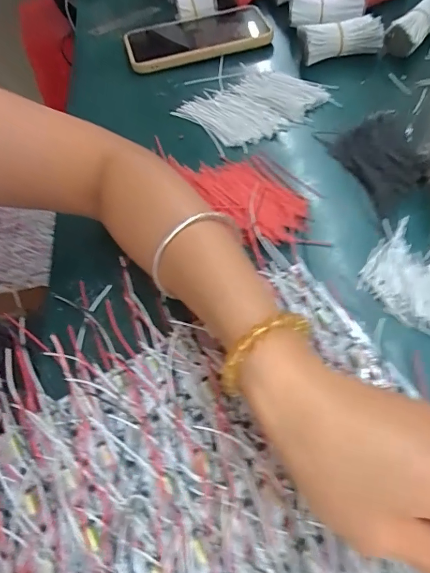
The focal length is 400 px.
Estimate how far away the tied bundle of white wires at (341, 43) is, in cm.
43.8
